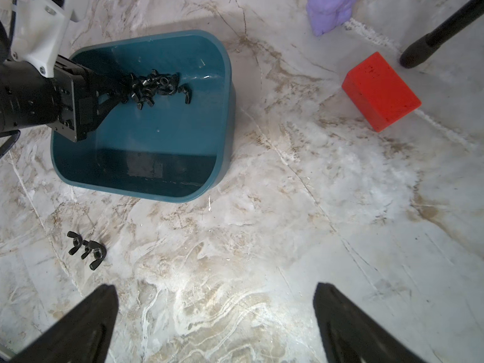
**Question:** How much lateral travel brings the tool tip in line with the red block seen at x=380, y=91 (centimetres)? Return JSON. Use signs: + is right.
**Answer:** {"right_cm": 14.0}

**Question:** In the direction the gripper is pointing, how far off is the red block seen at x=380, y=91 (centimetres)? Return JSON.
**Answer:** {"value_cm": 13.0}

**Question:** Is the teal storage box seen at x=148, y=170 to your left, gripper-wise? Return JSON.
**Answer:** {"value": true}

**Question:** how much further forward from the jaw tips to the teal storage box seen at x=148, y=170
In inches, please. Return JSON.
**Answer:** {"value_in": 7.9}

